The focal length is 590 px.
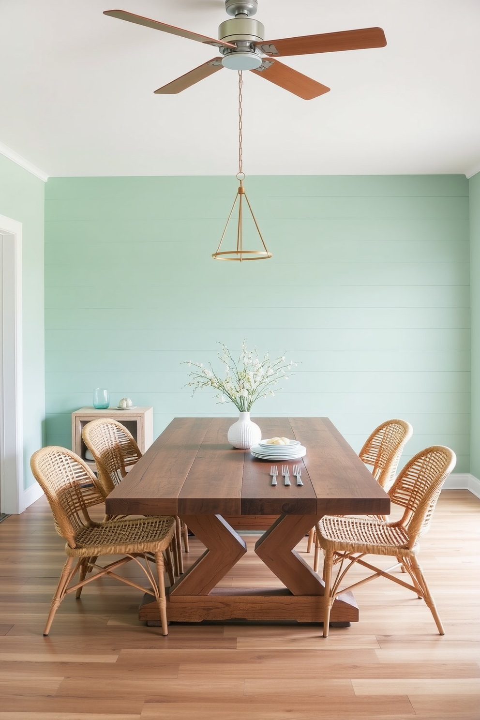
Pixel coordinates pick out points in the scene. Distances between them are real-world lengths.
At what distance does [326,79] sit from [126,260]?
8.48 feet

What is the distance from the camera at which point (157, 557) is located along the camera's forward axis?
106 inches

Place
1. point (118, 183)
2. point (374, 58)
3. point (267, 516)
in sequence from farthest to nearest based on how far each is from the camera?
point (118, 183) > point (267, 516) > point (374, 58)

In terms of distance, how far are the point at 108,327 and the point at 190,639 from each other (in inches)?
121

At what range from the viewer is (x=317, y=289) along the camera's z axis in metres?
5.12

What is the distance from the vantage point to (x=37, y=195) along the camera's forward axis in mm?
4953

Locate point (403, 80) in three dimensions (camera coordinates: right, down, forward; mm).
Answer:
(850, -1455, 3082)

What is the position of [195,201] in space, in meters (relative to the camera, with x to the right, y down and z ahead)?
(-0.39, -1.37, 5.12)

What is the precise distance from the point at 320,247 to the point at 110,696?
12.5ft

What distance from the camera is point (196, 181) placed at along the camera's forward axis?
5105 millimetres

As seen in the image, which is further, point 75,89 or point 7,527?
point 7,527

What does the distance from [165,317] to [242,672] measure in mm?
3265

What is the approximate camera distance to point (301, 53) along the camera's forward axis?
2.11m

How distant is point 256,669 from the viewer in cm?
244

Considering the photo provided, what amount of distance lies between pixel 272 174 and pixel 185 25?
101 inches

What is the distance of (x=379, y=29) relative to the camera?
1858 mm

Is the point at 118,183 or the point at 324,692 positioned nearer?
the point at 324,692

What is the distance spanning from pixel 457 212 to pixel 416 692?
3.95 meters

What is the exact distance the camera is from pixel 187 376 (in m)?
5.15

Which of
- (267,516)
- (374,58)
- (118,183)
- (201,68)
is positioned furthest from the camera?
(118,183)

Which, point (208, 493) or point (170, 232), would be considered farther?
point (170, 232)

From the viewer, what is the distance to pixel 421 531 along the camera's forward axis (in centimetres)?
268

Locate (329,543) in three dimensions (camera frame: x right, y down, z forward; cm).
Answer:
(41, 84, 270)
